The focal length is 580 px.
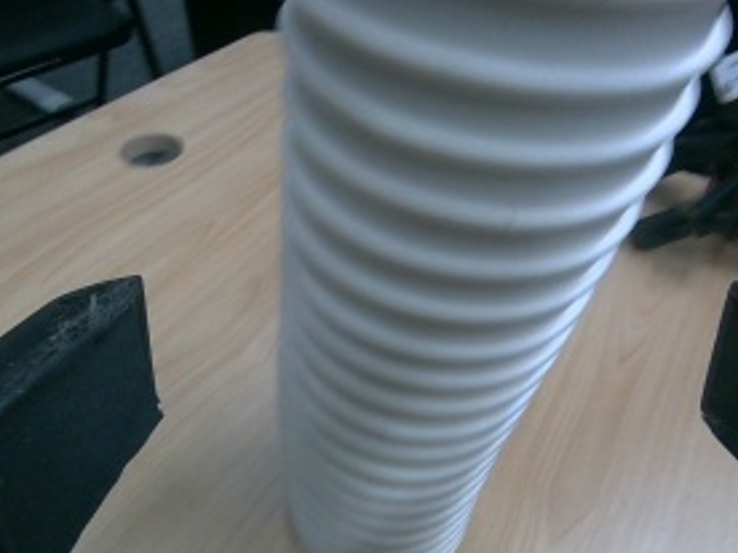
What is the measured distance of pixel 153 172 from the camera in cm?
45.3

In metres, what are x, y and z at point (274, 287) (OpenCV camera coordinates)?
(-0.061, 0.007, 0.375)

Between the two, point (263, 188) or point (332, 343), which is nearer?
point (332, 343)

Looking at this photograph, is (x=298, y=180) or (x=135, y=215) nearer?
(x=298, y=180)

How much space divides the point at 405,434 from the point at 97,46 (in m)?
1.110

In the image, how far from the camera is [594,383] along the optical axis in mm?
337

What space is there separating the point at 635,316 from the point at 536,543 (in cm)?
17.5

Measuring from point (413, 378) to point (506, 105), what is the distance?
0.243ft

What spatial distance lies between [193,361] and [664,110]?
286 millimetres

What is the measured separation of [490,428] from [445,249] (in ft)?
0.256

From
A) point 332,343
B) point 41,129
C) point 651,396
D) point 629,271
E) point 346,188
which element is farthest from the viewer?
point 41,129

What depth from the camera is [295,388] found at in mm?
181

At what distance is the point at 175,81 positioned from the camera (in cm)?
55.7

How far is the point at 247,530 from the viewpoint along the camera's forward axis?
0.874ft

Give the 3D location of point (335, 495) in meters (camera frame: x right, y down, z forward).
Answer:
(-0.012, 0.077, 0.204)

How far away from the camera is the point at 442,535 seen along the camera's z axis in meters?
0.227

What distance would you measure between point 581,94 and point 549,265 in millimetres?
39

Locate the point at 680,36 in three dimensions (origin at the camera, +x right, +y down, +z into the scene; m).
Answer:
(0.049, -0.038, 0.091)

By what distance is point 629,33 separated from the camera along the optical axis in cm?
8.7

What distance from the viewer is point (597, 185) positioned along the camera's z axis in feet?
0.355

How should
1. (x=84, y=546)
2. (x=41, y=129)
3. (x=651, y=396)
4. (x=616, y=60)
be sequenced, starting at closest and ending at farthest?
1. (x=616, y=60)
2. (x=84, y=546)
3. (x=651, y=396)
4. (x=41, y=129)

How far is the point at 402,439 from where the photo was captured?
0.542ft

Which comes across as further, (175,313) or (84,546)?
(175,313)
